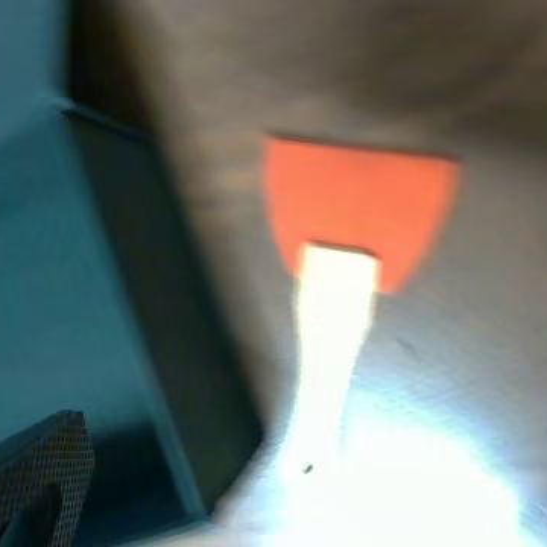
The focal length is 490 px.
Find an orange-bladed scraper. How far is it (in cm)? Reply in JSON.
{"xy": [359, 202], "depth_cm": 25.7}
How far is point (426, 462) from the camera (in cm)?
25.4
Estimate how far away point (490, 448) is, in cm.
24.8
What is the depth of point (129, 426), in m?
0.286
